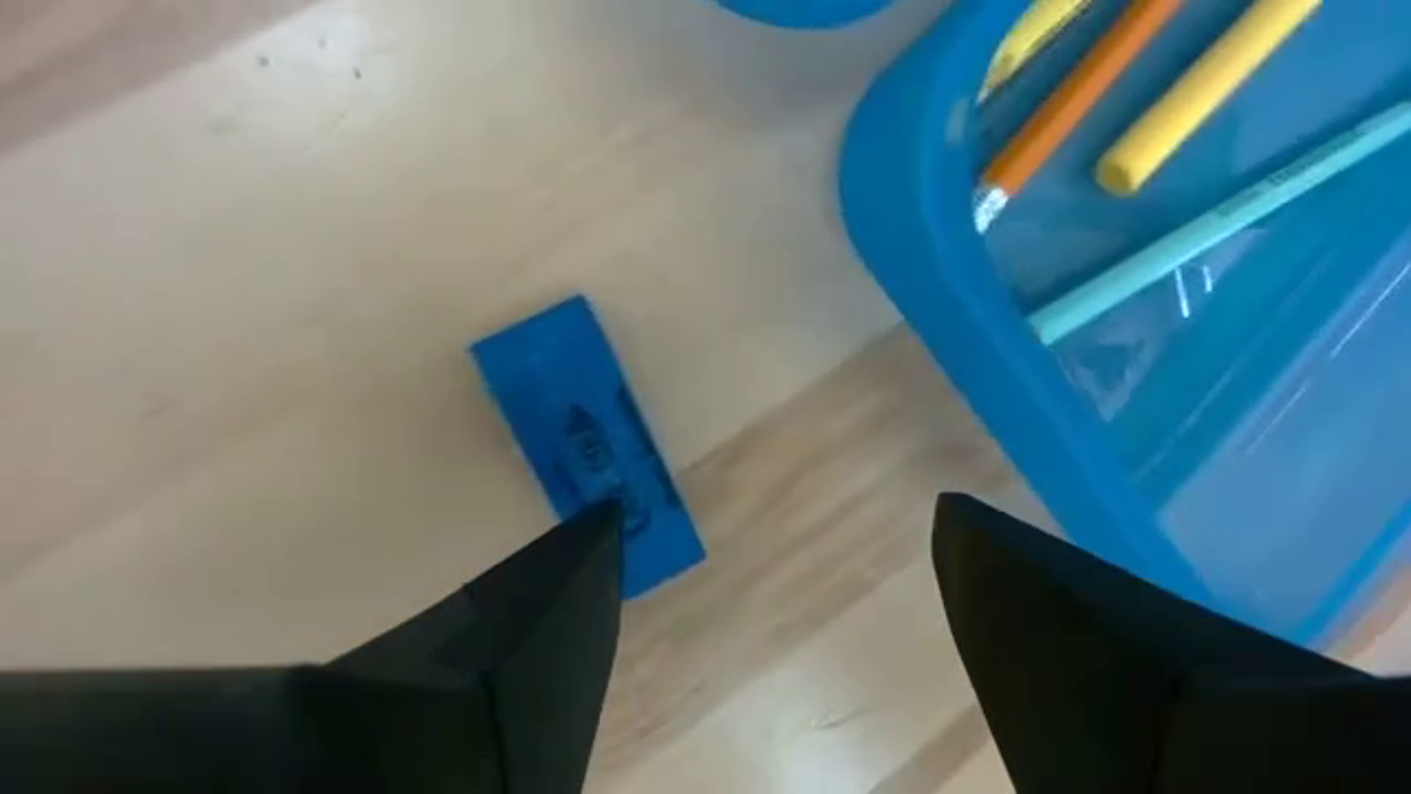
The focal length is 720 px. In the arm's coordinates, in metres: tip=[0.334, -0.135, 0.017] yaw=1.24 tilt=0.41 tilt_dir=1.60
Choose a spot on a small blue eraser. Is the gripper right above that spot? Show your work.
Small blue eraser: pixel (578, 451)
Spot straight below the gripper: (710, 477)
Gap right in the picture ≈ -0.025 m
Gap up in the picture ≈ 0.009 m
Picture right, in the arm's axes = (cos(yaw), sin(yaw)) = (cos(1.24), sin(1.24)) = (0.325, 0.946)
Picture up, in the arm's axes = (-sin(yaw), cos(yaw)) = (-0.946, 0.325)
Move = gap right * picture right + gap up * picture up = -0.025 * (0.325, 0.946) + 0.009 * (-0.946, 0.325) = (-0.017, -0.021) m
Goal = tip + move = (0.334, -0.135) + (-0.017, -0.021) = (0.317, -0.156) m
Length of the move = sqrt((-0.017)^2 + (-0.021)^2) = 0.027 m
Lined up (within 0.02 m)? 0.027 >= 0.02, so no
